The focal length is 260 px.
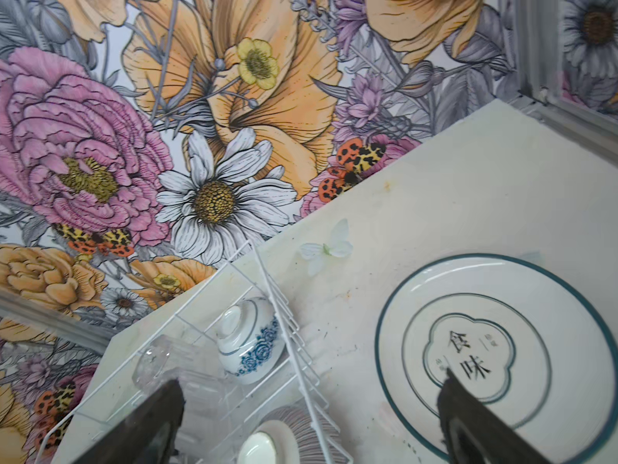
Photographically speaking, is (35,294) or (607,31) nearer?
(607,31)

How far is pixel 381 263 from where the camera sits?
0.361m

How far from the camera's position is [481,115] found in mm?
420

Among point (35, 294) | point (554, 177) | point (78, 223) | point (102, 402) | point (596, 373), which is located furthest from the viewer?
point (35, 294)

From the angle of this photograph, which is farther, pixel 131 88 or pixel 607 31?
pixel 131 88

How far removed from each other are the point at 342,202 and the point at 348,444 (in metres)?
0.351

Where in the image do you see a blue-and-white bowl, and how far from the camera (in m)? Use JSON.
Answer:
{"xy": [251, 345], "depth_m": 0.323}

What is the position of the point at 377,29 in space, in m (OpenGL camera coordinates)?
(0.096, 0.265, -0.380)

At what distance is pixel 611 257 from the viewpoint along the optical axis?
8.80 inches

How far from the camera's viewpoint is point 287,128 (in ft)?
1.492

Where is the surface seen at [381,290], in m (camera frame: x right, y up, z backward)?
(0.094, -0.073, -0.336)

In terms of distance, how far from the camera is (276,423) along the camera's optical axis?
234 millimetres

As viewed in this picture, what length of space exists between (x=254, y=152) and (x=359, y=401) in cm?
39.8

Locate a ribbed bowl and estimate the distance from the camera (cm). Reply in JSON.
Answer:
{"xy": [287, 438], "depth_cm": 21.7}

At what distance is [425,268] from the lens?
29.9 centimetres

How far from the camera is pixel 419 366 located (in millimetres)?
258

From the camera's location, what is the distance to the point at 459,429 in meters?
0.076

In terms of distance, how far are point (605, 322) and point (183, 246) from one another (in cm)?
66.7

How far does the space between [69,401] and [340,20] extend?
1.037 metres
